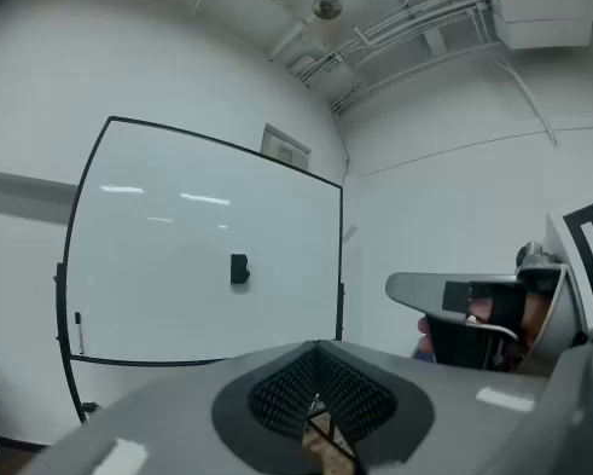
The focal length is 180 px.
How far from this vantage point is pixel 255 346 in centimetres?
66.8

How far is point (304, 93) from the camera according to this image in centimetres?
157.2

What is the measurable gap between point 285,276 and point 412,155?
4.748 ft

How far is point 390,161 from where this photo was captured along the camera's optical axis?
57.10 inches

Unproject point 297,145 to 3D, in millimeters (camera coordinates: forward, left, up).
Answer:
(1449, 1, 763)

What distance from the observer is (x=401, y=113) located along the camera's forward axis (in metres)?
1.414

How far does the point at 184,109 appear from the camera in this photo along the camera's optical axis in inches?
33.89

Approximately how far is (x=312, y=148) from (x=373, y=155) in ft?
1.952

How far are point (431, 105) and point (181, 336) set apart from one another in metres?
2.335

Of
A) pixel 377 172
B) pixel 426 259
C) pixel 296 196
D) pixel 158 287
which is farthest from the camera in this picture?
pixel 377 172

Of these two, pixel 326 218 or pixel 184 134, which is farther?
pixel 326 218

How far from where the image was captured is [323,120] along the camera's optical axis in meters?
1.695

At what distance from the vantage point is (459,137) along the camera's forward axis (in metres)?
1.033

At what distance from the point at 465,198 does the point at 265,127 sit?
1533mm

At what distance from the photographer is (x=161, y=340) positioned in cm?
50.3

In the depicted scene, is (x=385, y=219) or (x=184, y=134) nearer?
(x=184, y=134)

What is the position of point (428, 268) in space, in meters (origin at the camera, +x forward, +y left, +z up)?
(1.096, -0.943, -0.215)

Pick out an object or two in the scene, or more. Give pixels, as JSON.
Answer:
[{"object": "marker", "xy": [79, 324]}]
